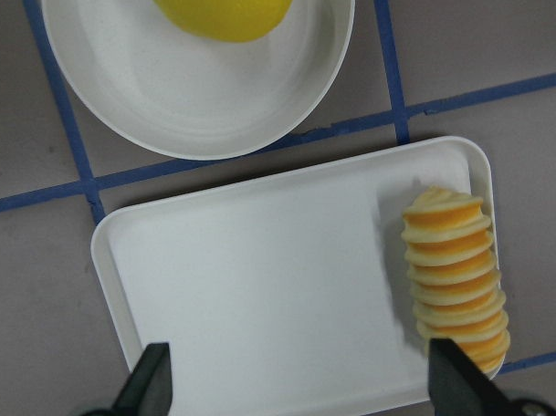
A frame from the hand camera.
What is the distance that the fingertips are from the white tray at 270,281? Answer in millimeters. roughly 186 millimeters
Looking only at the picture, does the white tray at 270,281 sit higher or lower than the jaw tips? higher
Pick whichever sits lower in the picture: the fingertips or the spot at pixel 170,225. the fingertips
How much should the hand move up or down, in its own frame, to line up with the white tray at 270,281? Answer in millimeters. down 32 millimeters
